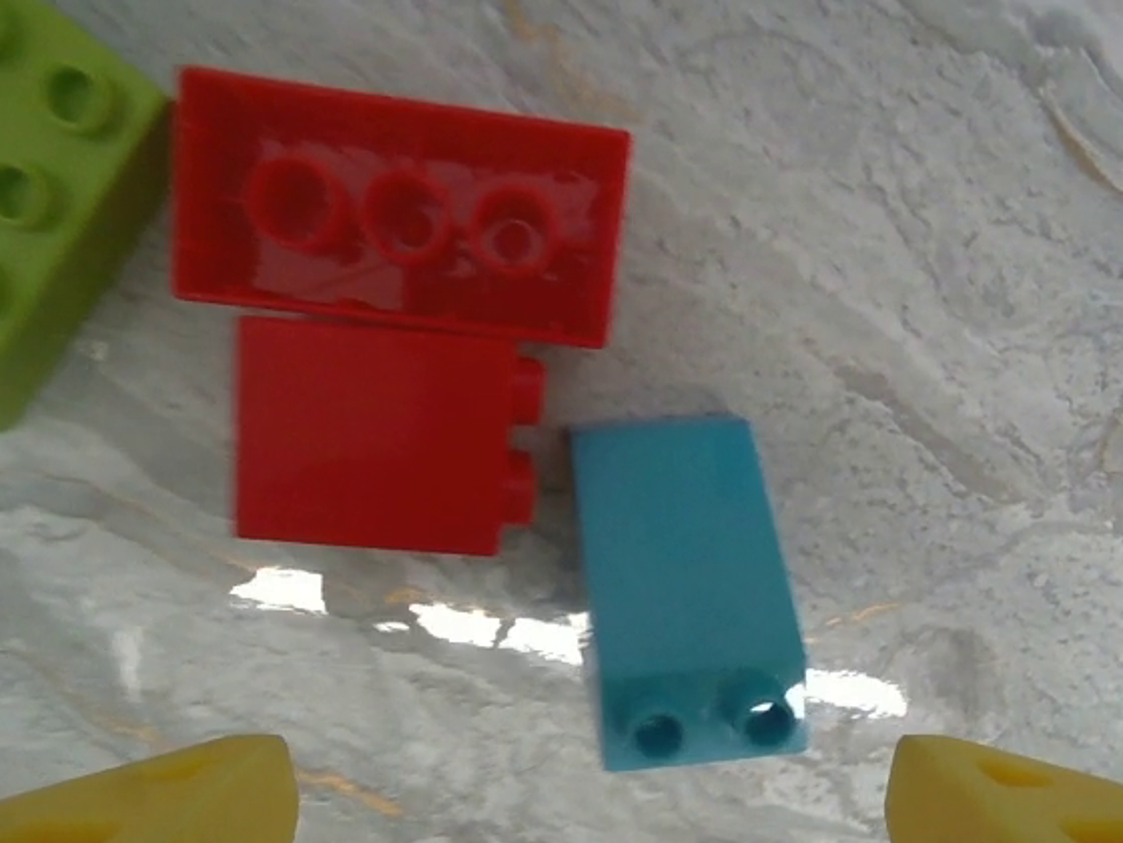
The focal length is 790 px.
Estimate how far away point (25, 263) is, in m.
0.11
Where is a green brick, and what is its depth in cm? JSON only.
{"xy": [45, 129], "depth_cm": 11.1}
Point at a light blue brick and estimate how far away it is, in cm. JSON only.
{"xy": [696, 663], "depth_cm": 11.4}
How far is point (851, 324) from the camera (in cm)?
14.5
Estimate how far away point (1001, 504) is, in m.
0.15
